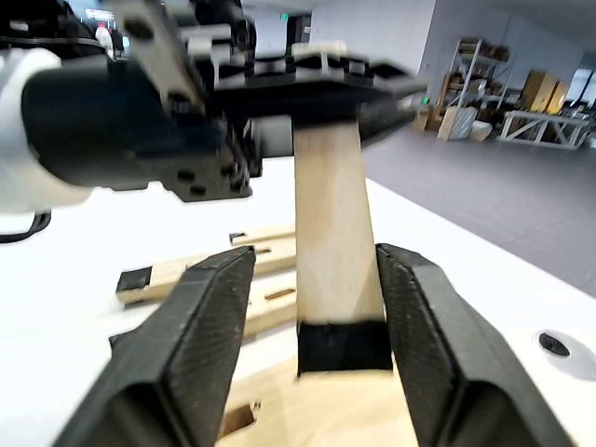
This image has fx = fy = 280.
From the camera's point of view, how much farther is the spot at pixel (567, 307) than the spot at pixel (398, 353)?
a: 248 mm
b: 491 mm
a
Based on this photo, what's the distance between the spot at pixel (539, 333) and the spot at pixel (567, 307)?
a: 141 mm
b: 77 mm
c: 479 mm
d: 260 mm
b
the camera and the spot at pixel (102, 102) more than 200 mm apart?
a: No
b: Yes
a
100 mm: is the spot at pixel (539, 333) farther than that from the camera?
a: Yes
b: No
a
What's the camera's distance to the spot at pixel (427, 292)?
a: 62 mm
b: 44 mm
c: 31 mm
a
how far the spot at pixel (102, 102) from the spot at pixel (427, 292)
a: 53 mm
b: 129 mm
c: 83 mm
b
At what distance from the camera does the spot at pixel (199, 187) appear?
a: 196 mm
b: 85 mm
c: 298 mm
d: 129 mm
d
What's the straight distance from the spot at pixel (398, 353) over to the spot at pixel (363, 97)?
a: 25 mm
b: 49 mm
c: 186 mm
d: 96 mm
d
